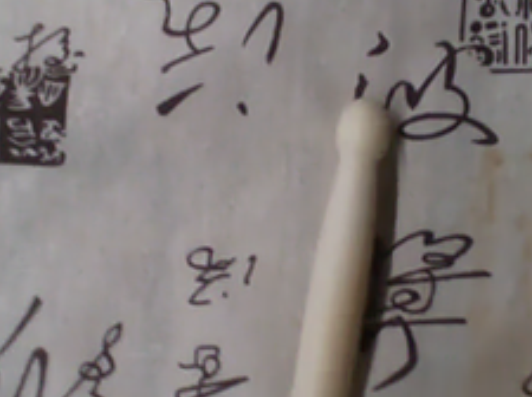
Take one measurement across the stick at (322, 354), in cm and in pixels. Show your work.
True size ~ 1.6 cm
Opposite edges: (297, 351), (356, 360)
Apparent size = sqrt((356 - 297)**2 + (360 - 351)**2) = 60 px
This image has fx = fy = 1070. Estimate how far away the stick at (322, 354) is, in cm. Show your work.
Distance = focal length * true size / apparent size = 1070 * 1.6 / 60 = 28.5 cm
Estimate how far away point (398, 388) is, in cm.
28.6
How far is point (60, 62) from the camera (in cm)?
29.4
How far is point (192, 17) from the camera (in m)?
0.29
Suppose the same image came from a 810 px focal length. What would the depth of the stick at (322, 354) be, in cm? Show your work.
Distance = focal length * true size / apparent size = 810 * 1.6 / 60 = 21.6 cm
